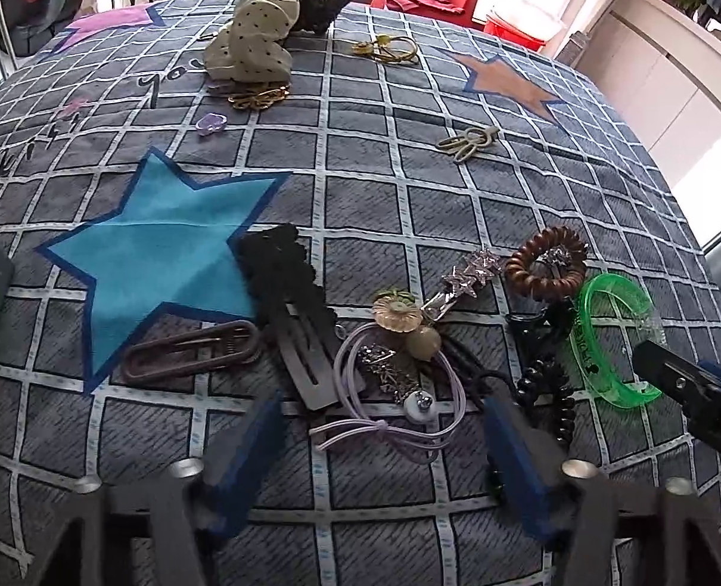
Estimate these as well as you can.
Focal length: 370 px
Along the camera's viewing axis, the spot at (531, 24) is 1.280 meters out.
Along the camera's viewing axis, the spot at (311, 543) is 0.102 meters out.
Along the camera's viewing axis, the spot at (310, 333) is 0.138 meters out.
